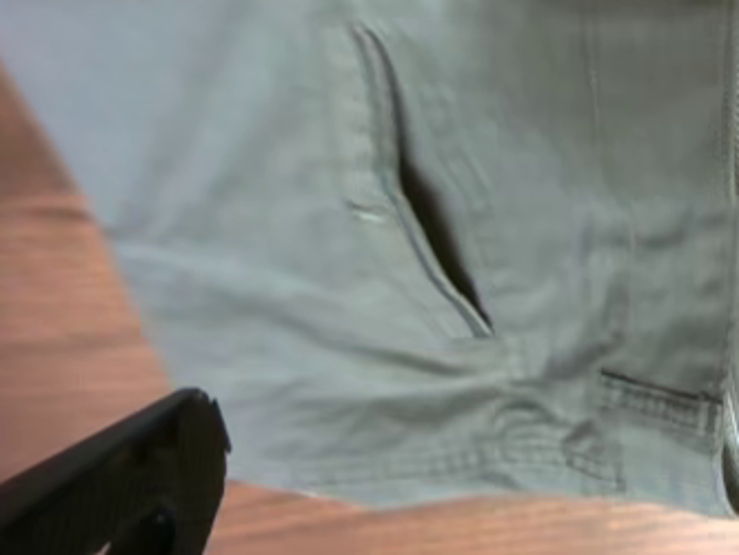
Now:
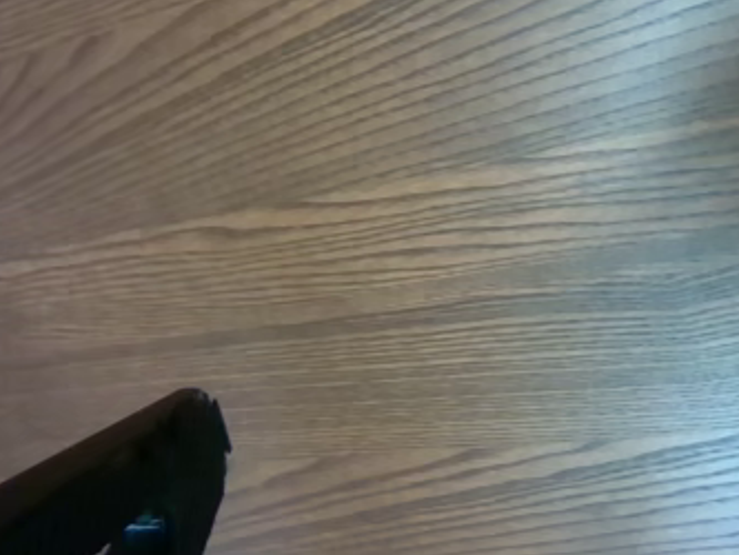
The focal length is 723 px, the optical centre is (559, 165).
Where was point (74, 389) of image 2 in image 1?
out of view
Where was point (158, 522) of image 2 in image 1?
on the gripper
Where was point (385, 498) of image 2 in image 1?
[323, 511]
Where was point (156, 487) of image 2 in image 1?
on the gripper
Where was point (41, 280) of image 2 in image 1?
out of view
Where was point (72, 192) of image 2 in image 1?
out of view
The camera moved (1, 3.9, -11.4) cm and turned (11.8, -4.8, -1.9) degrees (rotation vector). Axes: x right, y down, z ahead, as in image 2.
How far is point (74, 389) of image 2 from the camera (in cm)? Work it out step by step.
In image 1: out of view, so can't triangulate
Estimated depth ≈ 49.5 cm
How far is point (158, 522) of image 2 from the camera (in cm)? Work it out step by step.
In image 1: it moves with the camera, so can't triangulate
Estimated depth ≈ 8.1 cm
